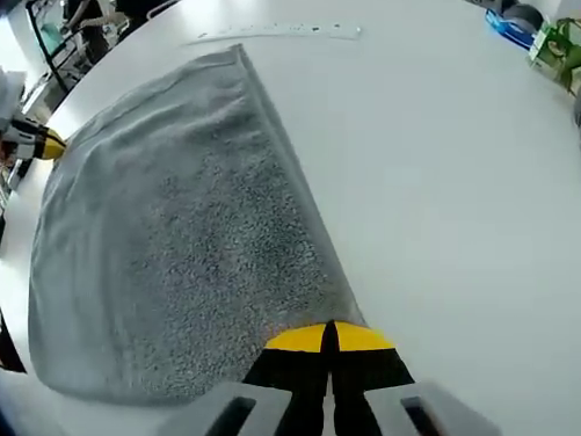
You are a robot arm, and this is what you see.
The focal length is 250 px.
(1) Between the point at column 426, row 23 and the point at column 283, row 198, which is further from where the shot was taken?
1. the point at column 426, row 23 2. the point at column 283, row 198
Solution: 1. the point at column 426, row 23
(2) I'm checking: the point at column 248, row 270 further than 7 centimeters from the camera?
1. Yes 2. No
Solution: 1. Yes
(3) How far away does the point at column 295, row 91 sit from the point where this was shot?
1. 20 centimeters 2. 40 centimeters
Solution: 1. 20 centimeters
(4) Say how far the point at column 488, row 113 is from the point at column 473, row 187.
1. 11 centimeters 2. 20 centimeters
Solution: 1. 11 centimeters
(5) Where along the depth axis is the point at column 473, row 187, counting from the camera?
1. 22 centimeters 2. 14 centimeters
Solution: 2. 14 centimeters
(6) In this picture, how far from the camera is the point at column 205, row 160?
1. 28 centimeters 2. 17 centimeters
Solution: 2. 17 centimeters
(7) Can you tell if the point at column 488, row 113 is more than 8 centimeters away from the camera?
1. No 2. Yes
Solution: 2. Yes
